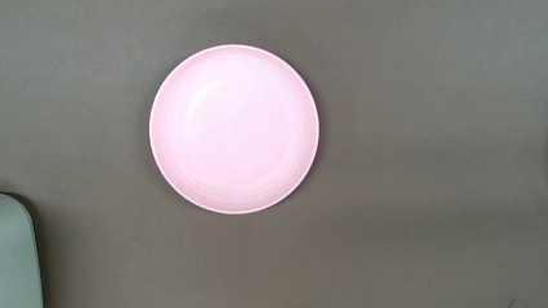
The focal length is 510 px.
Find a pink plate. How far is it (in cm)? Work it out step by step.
Pixel: (235, 128)
Edges: (174, 69), (293, 189)
Size in pixels = sqrt((293 - 174)^2 + (189 - 69)^2) = 169 px
Actual size: about 19.8 cm
Depth = focal length * actual size / size in pixels = 510 * 19.8 / 169 = 59.8 cm
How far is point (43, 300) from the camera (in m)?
0.66
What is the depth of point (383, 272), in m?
0.64
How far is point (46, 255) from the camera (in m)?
0.65
